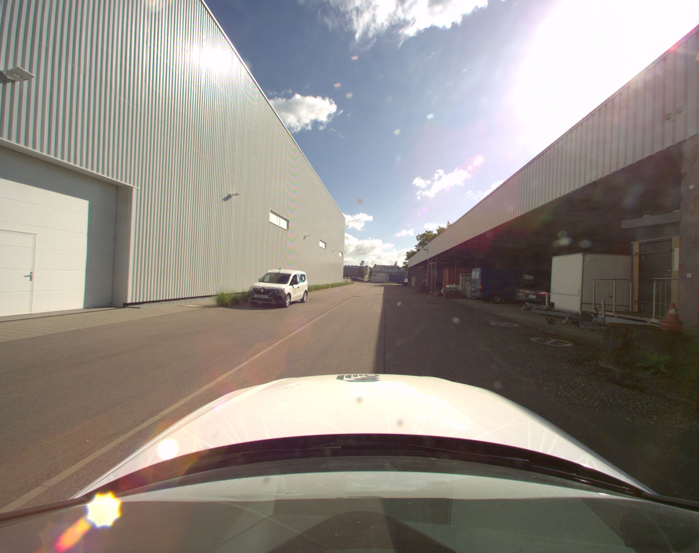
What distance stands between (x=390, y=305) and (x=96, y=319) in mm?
11767

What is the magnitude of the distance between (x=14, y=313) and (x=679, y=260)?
49.5 feet

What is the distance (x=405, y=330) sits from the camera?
7.65 m

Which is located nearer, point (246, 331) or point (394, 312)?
point (246, 331)

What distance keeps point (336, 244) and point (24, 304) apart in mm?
43062

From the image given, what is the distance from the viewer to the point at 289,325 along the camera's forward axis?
333 inches

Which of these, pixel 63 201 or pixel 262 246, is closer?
pixel 63 201

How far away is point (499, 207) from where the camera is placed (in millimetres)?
11517

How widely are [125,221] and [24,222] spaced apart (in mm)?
2547

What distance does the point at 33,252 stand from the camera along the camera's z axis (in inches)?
294

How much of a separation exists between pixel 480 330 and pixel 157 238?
1262 cm

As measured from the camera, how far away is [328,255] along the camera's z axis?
43.1 metres

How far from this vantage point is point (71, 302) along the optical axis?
331 inches

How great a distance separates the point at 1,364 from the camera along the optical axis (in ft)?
13.0

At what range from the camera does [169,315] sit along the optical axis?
8.67 m

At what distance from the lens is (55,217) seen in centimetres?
793

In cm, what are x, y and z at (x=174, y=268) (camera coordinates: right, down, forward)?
(-804, -28, 1169)

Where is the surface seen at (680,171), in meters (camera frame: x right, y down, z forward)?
(5.55, -1.73, 4.45)

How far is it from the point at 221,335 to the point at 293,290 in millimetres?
6732

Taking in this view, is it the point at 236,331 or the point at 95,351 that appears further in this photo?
the point at 236,331

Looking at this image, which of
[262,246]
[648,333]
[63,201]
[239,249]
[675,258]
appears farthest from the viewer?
[262,246]

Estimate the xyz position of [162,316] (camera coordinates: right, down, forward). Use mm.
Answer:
(-6114, 1317, 8326)

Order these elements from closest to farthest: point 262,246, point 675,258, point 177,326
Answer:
point 675,258 → point 177,326 → point 262,246
